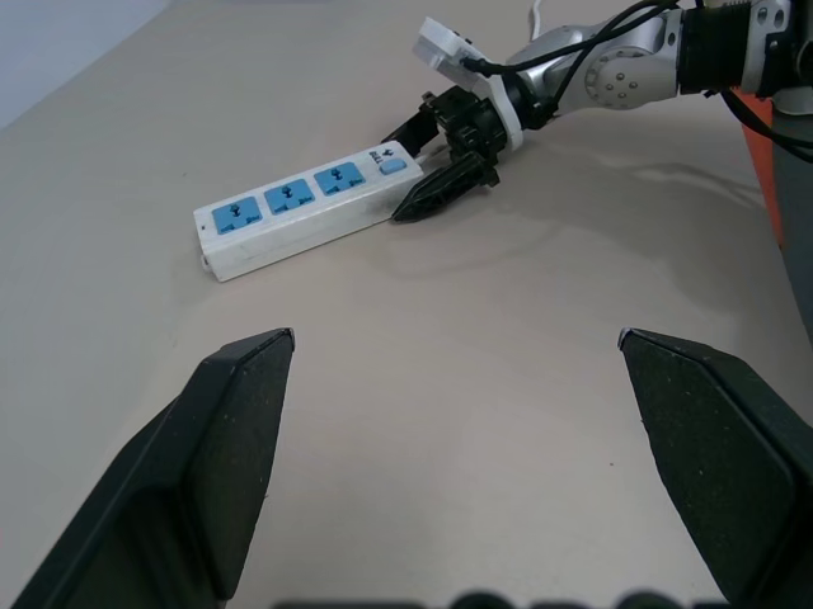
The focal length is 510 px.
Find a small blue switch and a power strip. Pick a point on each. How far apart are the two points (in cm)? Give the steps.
Small blue switch: pixel (394, 165), depth ≈ 39.3 cm
Power strip: pixel (258, 227), depth ≈ 36.6 cm
Offset across the image ≈ 11.2 cm
Depth offset = 39.3 − 36.6 = 2.7 cm
Total distance = √(offset across the image² + depth offset²) = √(11.2² + 2.7²) = 11.5 cm
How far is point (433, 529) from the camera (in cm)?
24.3
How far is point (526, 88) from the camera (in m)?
0.372
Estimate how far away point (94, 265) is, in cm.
40.4
